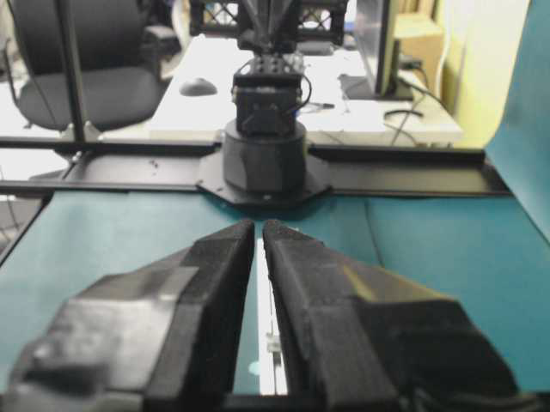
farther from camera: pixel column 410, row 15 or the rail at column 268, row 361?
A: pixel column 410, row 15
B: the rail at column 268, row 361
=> A
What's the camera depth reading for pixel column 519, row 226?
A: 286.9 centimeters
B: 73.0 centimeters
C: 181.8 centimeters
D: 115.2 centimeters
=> B
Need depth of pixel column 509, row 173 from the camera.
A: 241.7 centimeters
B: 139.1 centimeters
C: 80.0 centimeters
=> C
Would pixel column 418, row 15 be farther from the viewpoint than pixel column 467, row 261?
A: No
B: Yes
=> B
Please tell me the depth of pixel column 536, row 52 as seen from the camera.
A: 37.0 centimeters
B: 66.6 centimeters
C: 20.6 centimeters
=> B
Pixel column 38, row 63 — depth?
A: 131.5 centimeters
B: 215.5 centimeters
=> B
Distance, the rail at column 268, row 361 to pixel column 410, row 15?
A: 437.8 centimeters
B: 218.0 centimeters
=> B
